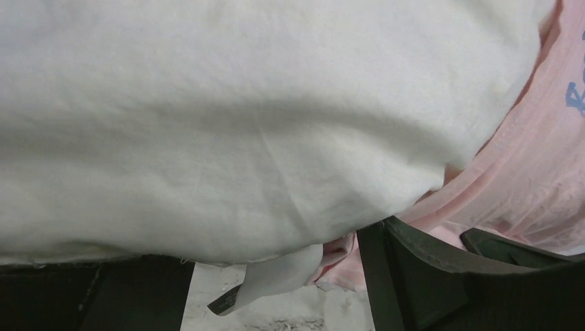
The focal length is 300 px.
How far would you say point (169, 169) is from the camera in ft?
0.233

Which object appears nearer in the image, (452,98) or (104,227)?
(104,227)

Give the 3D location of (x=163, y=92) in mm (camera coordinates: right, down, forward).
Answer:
(-28, -17, 64)

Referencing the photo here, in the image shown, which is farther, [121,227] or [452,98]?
[452,98]

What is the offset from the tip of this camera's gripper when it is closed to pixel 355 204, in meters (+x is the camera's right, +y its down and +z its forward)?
(0.025, -0.008, -0.062)

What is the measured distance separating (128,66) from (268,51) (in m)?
0.031

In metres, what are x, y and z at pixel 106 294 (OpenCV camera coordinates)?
(-0.045, 0.030, 0.071)

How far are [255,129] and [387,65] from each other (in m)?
0.040

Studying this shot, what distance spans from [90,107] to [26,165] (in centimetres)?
1.9

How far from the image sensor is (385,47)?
0.267 feet

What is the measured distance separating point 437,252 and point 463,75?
56mm

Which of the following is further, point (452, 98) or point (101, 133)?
point (452, 98)

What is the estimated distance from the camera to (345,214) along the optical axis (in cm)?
8.8

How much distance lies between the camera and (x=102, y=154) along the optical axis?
0.215ft

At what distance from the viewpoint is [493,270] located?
0.207 ft

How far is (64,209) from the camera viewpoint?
6.6 cm

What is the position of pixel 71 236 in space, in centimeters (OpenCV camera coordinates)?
(-5.1, 1.5, 6.7)

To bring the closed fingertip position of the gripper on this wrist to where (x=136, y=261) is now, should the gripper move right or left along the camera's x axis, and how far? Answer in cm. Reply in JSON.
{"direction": "left", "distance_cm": 3.7}

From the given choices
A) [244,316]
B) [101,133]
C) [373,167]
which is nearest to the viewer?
[101,133]

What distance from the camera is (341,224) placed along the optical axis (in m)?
0.090

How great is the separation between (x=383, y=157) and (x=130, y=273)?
0.078 metres

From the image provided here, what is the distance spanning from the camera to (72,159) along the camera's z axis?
0.212ft

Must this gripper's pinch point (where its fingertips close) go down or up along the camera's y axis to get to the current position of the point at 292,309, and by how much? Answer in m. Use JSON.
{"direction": "down", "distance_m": 0.125}

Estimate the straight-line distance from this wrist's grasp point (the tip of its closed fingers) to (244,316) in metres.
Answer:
0.173

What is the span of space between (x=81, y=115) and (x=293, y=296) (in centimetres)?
28.7

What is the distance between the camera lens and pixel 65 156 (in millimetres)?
64

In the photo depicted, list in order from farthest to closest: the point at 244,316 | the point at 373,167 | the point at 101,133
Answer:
the point at 244,316 > the point at 373,167 > the point at 101,133
